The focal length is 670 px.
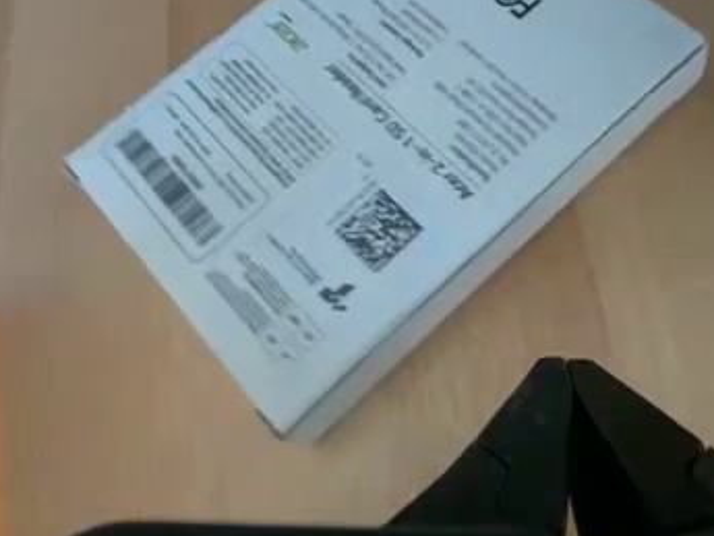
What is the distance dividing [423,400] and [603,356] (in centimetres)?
3.7

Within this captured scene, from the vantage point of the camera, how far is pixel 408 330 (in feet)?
0.431

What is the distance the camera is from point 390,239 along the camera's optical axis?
0.441 feet

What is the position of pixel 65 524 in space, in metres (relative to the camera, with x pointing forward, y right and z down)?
(0.150, -0.059, 0.053)

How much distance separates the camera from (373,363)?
13.1 cm

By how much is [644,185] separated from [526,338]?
43 mm

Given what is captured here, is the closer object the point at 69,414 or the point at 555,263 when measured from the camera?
the point at 555,263

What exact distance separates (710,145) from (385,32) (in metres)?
0.077

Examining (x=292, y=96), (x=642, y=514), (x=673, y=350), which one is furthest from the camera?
(x=292, y=96)

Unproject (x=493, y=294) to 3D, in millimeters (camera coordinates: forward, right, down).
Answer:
(139, 29, 6)

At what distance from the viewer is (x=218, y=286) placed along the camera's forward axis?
0.141 m

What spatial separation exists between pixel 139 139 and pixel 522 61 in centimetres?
8.7

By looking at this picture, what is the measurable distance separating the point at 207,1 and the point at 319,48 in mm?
55

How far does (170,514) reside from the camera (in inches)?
5.67

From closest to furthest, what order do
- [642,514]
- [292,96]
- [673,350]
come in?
[642,514]
[673,350]
[292,96]

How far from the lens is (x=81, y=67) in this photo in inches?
7.78

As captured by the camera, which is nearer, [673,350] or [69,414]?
[673,350]

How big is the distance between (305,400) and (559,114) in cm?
7.6

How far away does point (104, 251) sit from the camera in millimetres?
173

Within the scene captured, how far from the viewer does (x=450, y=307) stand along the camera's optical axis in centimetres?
13.5

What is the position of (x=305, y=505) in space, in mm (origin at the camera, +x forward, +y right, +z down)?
(136, -10, 47)

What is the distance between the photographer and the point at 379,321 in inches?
5.07
